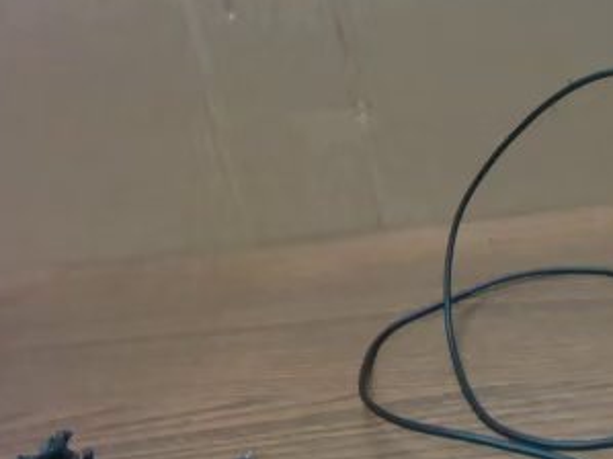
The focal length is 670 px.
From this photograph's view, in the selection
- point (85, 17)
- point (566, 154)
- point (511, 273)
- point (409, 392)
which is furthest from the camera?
point (85, 17)

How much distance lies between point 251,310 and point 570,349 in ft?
0.904

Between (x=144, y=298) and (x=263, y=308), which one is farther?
(x=144, y=298)

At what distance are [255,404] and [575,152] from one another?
35.4 centimetres

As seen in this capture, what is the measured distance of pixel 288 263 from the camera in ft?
2.135

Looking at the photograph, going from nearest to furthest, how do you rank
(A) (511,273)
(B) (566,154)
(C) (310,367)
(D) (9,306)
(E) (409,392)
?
(E) (409,392) < (C) (310,367) < (A) (511,273) < (B) (566,154) < (D) (9,306)

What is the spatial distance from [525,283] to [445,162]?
16.8 centimetres

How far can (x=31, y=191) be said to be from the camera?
30.80 inches

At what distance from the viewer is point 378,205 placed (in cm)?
65.8

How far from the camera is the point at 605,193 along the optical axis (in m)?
0.578

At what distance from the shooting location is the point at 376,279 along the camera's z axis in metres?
0.569

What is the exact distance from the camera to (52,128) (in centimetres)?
74.1

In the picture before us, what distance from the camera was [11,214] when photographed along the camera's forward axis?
2.638 ft

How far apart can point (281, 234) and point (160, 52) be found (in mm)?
208

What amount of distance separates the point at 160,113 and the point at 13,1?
168 millimetres

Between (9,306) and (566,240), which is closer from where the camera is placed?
(566,240)

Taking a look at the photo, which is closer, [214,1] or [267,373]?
[267,373]

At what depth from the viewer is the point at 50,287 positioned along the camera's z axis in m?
0.751

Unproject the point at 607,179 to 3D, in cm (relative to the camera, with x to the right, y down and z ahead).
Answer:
(27.6, -4.7, 57.3)

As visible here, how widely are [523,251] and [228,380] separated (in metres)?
0.258

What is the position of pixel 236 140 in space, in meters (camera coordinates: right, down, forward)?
(-0.064, -0.087, 0.680)

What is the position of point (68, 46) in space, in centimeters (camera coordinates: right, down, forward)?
(-22.2, -17.6, 69.6)

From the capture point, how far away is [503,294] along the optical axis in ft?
1.606
